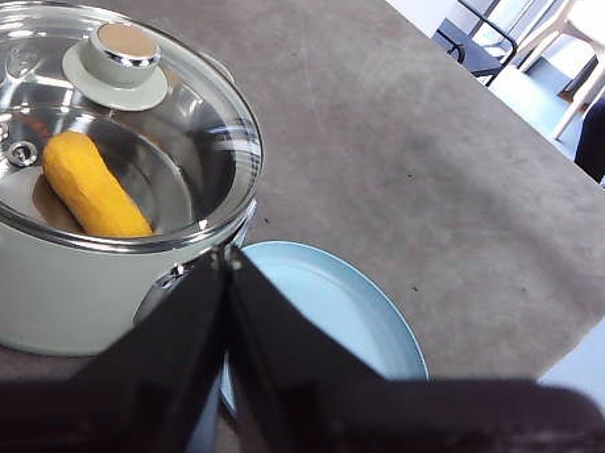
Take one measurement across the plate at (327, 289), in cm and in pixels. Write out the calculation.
Physical span ≈ 16.9 cm
Opposite edges: (265, 242), (426, 367)
Span in pixels = √((426 - 265)² + (367 - 242)²) = 204 px
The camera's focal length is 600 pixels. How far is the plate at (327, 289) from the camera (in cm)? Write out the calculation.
Depth = focal length · physical span / span in pixels = 600 · 16.9 / 204 = 49.7 cm
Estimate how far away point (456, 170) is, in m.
0.795
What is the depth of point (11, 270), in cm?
33.7
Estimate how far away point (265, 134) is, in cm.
69.9
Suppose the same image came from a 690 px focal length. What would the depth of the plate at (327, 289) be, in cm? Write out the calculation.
Depth = focal length · physical span / span in pixels = 690 · 16.9 / 204 = 57.2 cm
